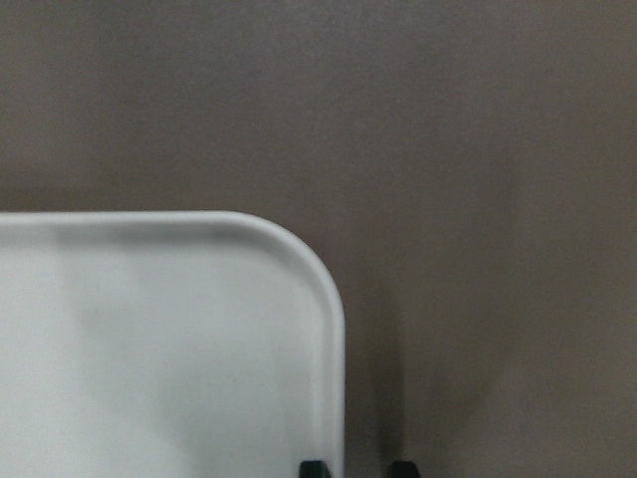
### I'm checking: the surface at 402,249 further than 30 cm from the camera? Answer yes or no.
no

### What's the distance to the surface at 74,261 from the camera position, in cm? Reply in plain English.
About 13.6 cm from the camera.

### the camera and the surface at 479,88 less than 20 cm apart? Answer yes or no.
yes

### In this picture, how far from the camera is the surface at 227,275, in cm? Reply in plain English.
It's roughly 13.8 cm from the lens.

